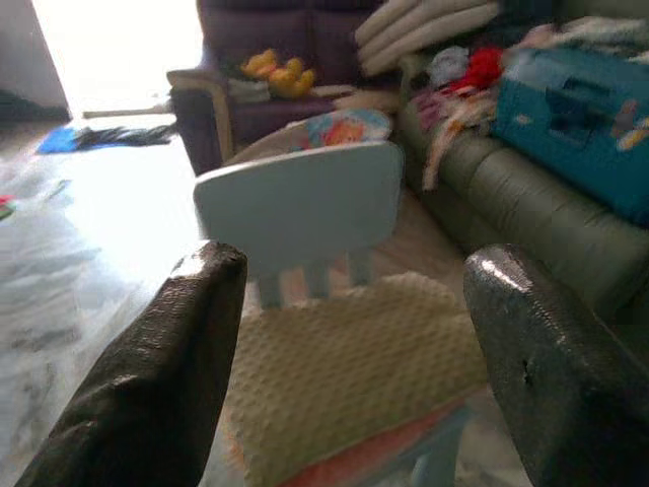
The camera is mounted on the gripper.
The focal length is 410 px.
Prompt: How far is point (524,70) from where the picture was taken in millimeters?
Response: 1100 millimeters.

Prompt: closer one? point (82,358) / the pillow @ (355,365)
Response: The pillow @ (355,365).

